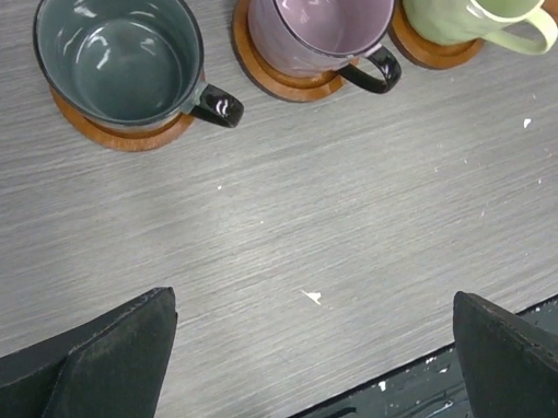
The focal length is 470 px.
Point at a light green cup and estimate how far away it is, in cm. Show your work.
Pixel: (461, 7)
Edge pixels: (407, 14), (548, 14)
Span in the image = 548 − 407 = 141 px
Real span ≈ 11.0 cm
Distance from the camera = focal length × real span ÷ span in the image = 470 × 11.0 ÷ 141 = 36.7 cm
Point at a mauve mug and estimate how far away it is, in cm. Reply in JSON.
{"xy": [318, 18], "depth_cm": 38.8}
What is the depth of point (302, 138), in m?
0.41
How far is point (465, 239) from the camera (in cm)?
47.3
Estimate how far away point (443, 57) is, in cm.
42.8
